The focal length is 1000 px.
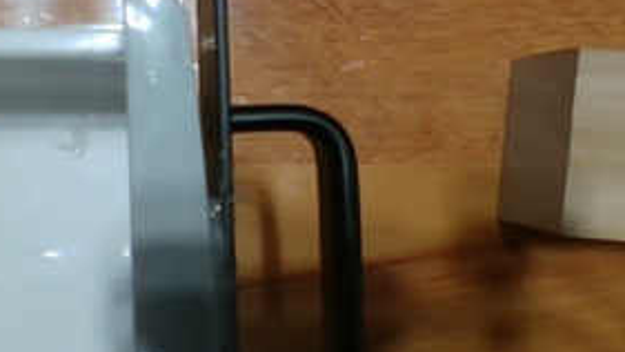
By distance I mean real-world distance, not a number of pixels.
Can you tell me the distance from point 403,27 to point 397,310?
0.103 m

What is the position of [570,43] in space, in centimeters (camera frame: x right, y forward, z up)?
(9.3, 38.2, 4.8)

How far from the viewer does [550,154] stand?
0.336m

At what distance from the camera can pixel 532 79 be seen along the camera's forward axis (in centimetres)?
35.8

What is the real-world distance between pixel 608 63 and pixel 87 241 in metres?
0.170

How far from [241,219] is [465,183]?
8.3 cm

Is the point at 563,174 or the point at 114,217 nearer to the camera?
the point at 114,217

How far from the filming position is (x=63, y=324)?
25.6 centimetres

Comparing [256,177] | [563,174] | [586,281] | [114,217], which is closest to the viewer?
[114,217]

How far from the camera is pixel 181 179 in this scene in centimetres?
16.9

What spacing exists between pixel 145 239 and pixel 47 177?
0.097 metres

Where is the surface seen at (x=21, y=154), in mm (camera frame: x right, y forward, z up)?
(-75, 251, 5)

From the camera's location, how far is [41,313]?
0.255 meters

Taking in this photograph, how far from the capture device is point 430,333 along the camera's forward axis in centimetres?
37.8

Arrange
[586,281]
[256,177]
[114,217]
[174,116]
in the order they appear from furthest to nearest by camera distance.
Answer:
1. [586,281]
2. [256,177]
3. [114,217]
4. [174,116]

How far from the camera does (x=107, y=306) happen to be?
0.850 ft

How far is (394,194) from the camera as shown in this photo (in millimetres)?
373

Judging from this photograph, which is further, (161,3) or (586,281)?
(586,281)

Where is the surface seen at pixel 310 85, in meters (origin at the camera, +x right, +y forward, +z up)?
(-0.001, 0.366, 0.033)

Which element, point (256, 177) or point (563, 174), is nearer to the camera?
point (563, 174)

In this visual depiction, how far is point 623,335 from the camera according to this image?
39.1cm

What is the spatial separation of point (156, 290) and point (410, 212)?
219 millimetres

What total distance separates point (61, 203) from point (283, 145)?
125 millimetres
